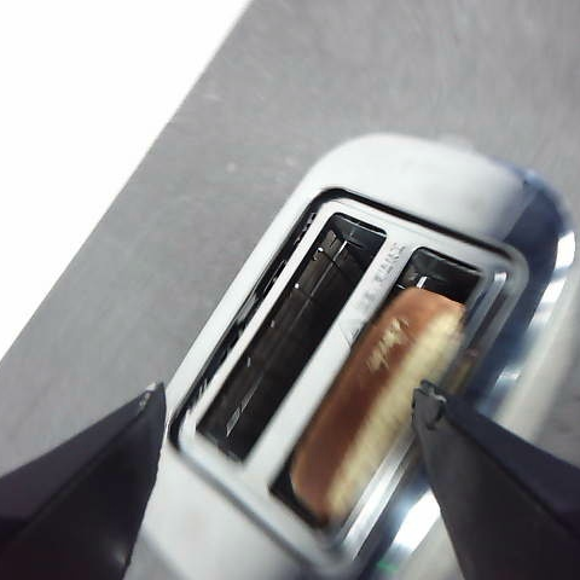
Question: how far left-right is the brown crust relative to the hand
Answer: Right by 28 mm.

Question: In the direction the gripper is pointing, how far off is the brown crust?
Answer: 80 mm.

